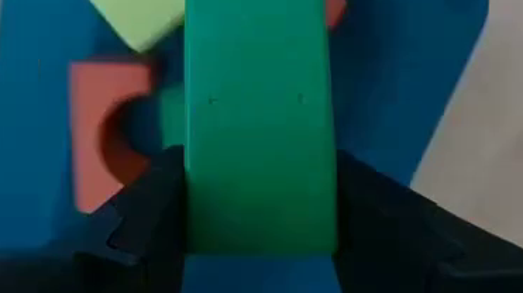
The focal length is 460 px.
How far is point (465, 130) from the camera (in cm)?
19.2
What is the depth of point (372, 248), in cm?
7.6
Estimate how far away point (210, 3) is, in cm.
9.3
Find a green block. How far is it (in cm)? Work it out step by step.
Pixel: (260, 152)
Edges: (186, 110), (330, 106)
Span in pixels = sqrt((330 - 186)^2 + (110 - 106)^2) = 144 px
True span ≈ 2.8 cm
Distance from the camera = focal length * true span / span in pixels = 460 * 2.8 / 144 = 8.9 cm
